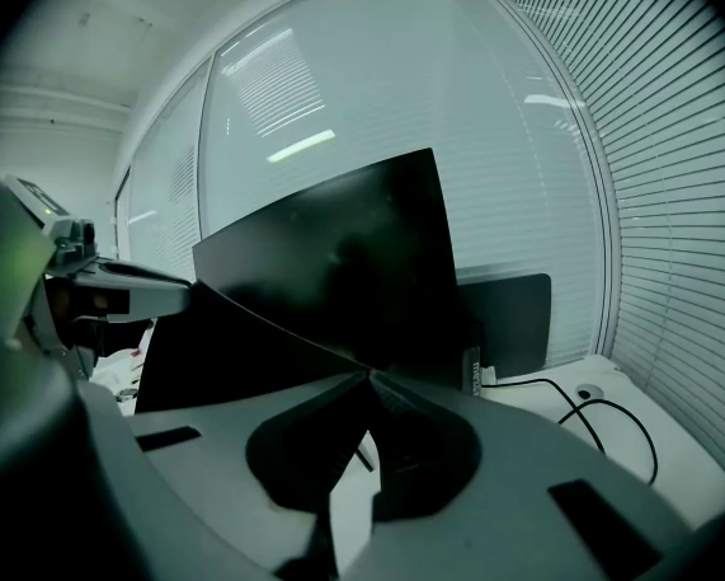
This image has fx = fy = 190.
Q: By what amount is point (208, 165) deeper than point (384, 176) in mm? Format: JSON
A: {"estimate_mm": 305}
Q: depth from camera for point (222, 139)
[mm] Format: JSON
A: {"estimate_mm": 481}
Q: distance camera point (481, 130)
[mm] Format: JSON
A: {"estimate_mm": 296}
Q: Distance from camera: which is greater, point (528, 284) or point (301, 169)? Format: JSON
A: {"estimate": "point (301, 169)"}
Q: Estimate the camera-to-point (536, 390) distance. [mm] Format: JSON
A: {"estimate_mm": 310}
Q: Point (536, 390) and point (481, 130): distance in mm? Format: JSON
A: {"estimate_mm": 597}
